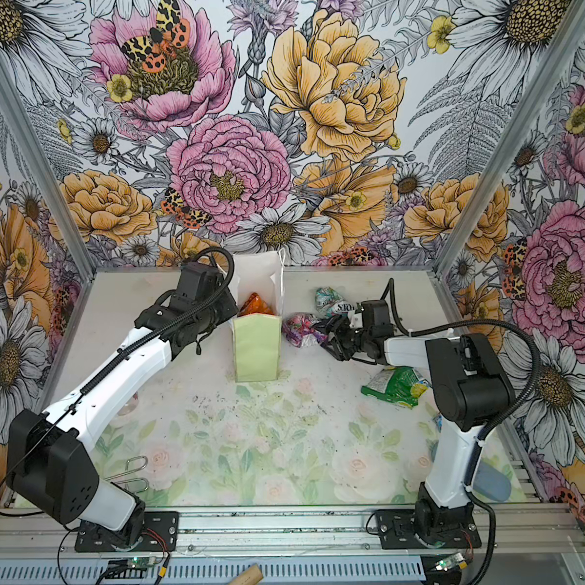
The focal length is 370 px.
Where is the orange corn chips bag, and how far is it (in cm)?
(254, 304), 99.0 cm
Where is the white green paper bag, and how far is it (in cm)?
(258, 337), 81.0 cm
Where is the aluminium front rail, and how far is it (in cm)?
(296, 534), 76.9 cm
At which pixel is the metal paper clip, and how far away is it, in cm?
(117, 477), 82.6 cm
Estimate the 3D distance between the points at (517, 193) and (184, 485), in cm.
106.7
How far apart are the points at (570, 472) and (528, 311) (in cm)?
35.8
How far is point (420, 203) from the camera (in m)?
1.09
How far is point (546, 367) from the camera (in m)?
0.84
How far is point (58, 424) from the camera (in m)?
0.43
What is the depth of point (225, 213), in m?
1.11
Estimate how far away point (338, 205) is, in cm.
109.5
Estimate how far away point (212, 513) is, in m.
0.79
